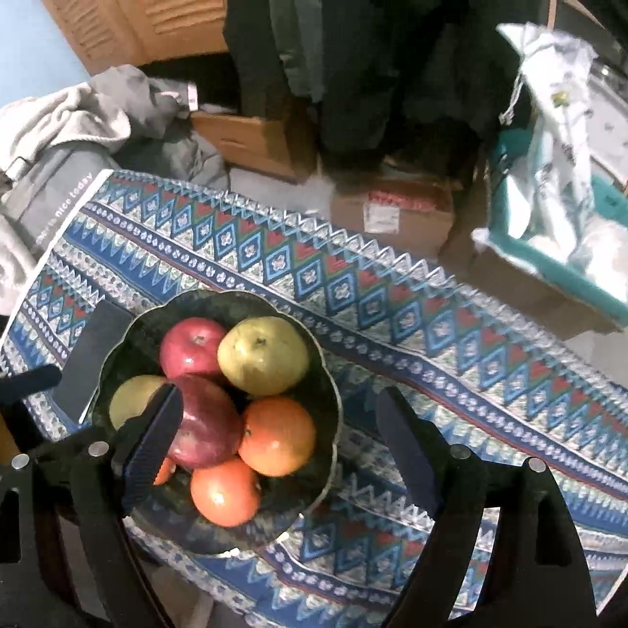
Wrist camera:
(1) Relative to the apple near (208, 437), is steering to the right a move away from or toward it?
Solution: Away from.
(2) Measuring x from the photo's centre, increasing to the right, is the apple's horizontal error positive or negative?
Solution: Negative.
